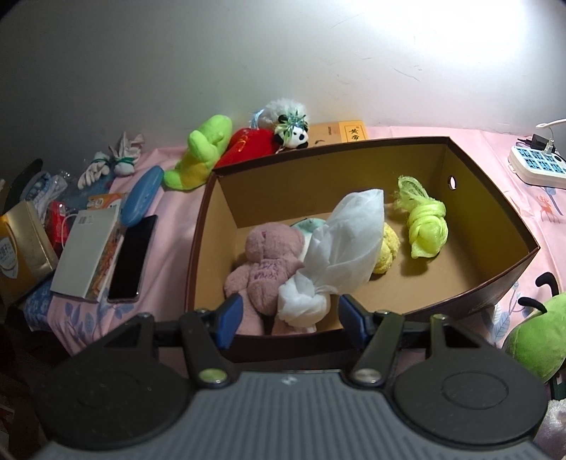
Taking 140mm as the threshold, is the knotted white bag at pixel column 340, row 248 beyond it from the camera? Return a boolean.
True
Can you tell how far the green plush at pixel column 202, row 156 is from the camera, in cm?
44.0
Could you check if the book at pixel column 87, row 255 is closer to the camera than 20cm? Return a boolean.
False
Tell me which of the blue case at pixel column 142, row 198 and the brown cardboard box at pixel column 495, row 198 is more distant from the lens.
blue case
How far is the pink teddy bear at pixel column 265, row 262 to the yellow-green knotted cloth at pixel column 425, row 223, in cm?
19.7
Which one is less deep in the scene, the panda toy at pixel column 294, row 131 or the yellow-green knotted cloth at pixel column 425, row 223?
yellow-green knotted cloth
